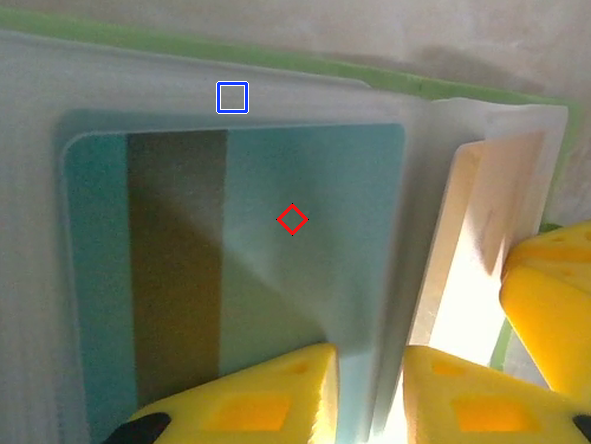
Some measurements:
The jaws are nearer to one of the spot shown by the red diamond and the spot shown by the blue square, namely the spot shown by the red diamond.
